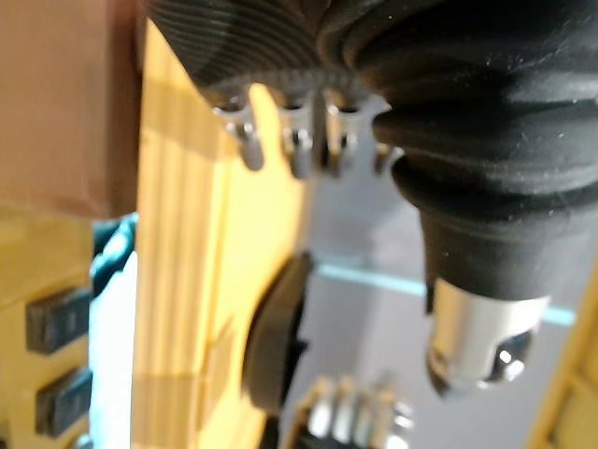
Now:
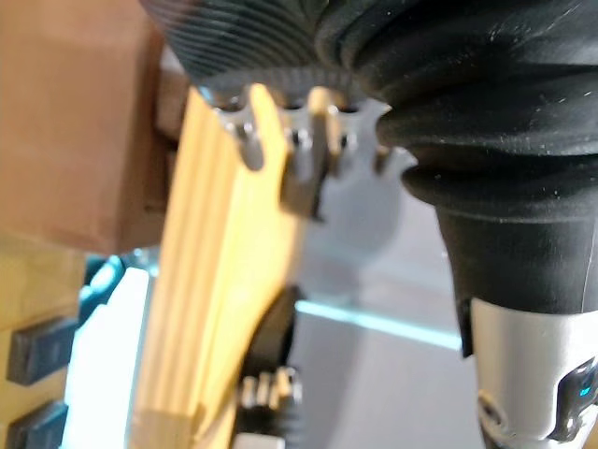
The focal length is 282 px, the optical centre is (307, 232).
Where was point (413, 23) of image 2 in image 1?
on the gripper
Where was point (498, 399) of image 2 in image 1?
on the gripper
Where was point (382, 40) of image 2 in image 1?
on the gripper
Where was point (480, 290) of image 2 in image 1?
on the gripper
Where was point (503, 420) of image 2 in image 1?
on the gripper
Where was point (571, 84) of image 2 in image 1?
on the gripper
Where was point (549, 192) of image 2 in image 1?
on the gripper
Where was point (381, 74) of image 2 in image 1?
on the gripper
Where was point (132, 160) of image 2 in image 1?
[116, 112]
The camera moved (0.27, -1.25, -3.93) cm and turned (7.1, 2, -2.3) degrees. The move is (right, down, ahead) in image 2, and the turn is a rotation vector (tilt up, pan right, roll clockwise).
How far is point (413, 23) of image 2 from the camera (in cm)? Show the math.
Match in image 1: it moves with the camera, so can't triangulate
Depth ~ 5.1 cm
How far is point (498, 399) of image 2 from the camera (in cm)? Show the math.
Match in image 1: it moves with the camera, so can't triangulate
Depth ~ 8.2 cm
